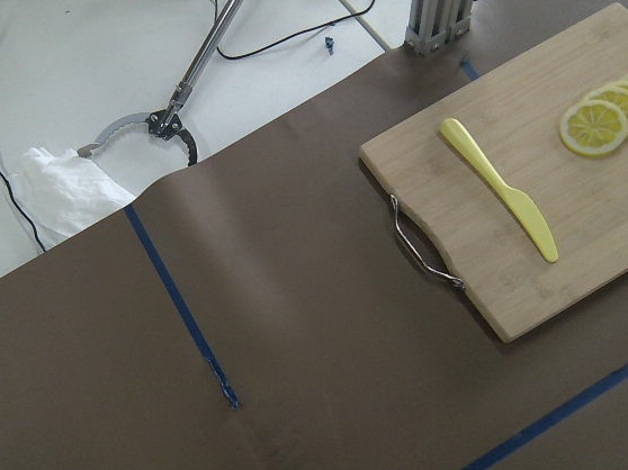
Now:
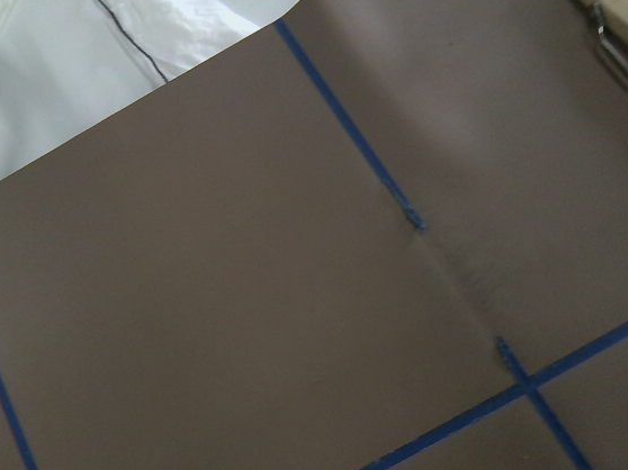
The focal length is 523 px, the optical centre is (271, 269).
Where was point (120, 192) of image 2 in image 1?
out of view
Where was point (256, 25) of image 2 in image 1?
[132, 195]
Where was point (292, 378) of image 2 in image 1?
out of view
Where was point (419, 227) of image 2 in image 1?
[234, 405]
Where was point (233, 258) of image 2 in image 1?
[66, 434]
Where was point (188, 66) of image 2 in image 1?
[67, 233]
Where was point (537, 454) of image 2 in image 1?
out of view
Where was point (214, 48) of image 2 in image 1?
[92, 217]
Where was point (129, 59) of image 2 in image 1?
[18, 224]
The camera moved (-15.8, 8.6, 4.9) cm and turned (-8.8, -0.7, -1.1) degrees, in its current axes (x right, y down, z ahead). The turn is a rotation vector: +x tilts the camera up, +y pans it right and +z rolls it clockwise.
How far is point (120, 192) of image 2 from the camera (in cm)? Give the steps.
Same point in image 1: out of view, so can't triangulate
Estimated depth ~ 50.4 cm
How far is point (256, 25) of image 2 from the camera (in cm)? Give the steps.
Same point in image 1: (132, 195)
Lens distortion: small
With the camera's turn undone = (132, 195) rotated by (8.8, 0.7, 1.1) degrees = (136, 108)
Parallax in x = 136 - 256 = -120 px
Pixels from centre = 136 - 271 = -135 px
Depth = (focal length * move right - pixels from centre * move ahead) / parallax = (523 * (-15.8) - (-135) * 4.9) / (-120) = (-8263.4 - (-661.5)) / (-120) = -7601.9 / (-120) = 63.3 cm
